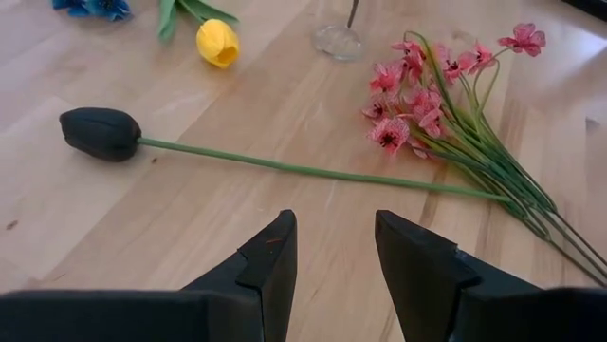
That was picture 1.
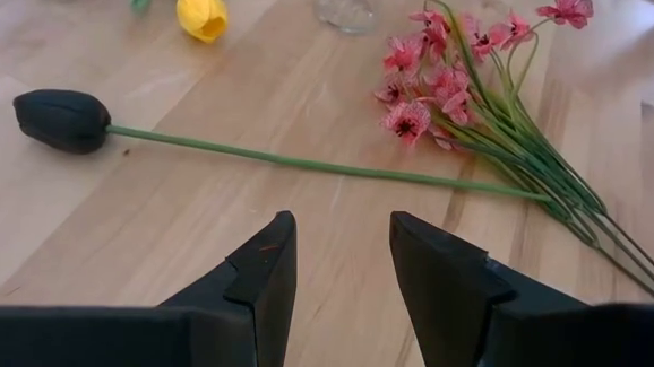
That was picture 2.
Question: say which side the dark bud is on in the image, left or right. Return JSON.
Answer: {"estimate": "left"}

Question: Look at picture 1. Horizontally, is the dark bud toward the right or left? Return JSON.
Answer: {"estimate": "left"}

